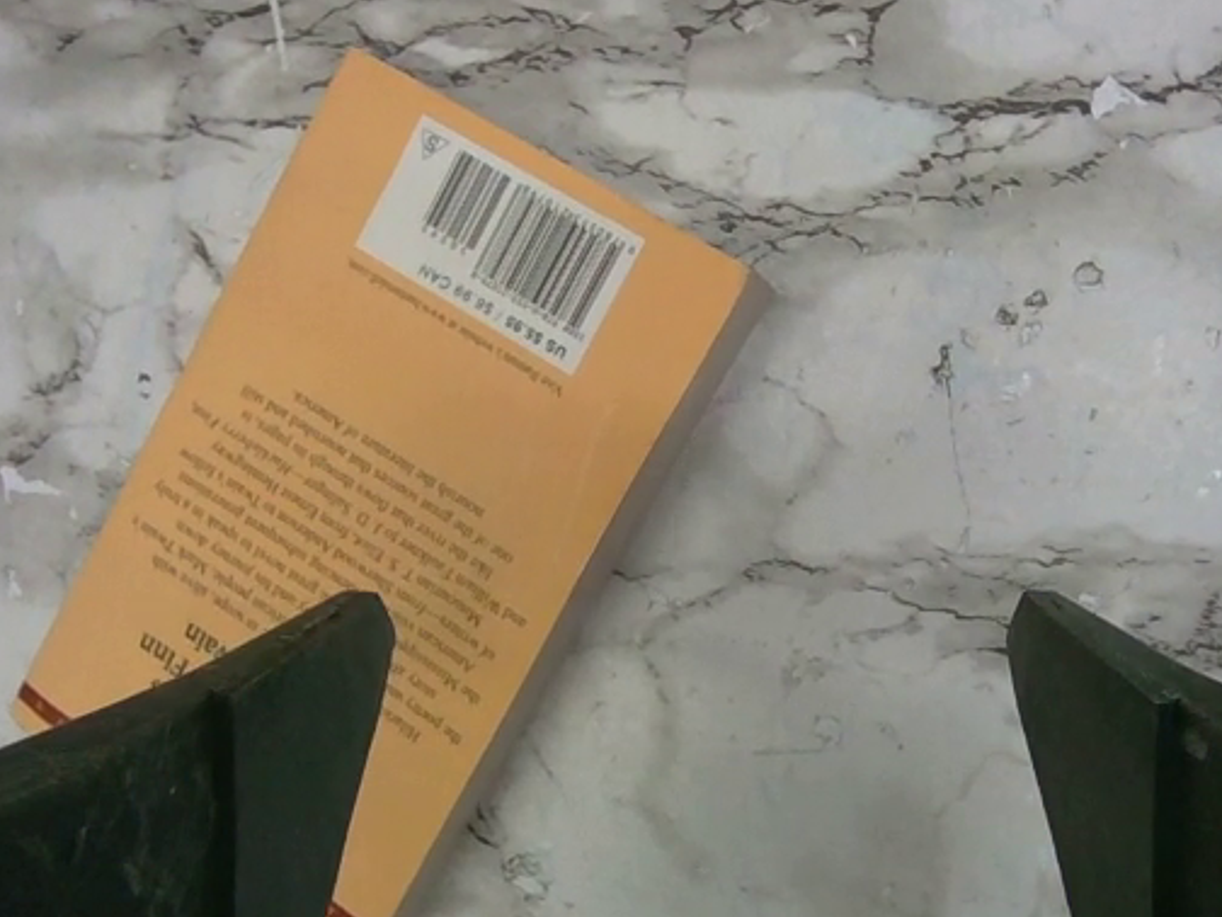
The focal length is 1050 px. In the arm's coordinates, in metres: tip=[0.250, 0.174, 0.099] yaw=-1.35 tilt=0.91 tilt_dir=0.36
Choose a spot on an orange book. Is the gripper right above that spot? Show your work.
Orange book: at (471, 340)
Going straight down, the gripper lands at: (772, 571)
Gap right in the picture ≈ -0.060 m
Gap up in the picture ≈ 0.050 m
Picture right, in the arm's axes = (cos(yaw), sin(yaw)) = (cos(-1.35), sin(-1.35)) = (0.219, -0.976)
Picture up, in the arm's axes = (-sin(yaw), cos(yaw)) = (0.976, 0.219)
Move = gap right * picture right + gap up * picture up = -0.060 * (0.219, -0.976) + 0.050 * (0.976, 0.219) = (0.036, 0.070) m
Target = tip + move = (0.250, 0.174) + (0.036, 0.070) = (0.286, 0.244) m
Length of the move = sqrt(0.036^2 + 0.070^2) = 0.079 m
Lined up (within 0.02 m)? 0.079 >= 0.02, so no
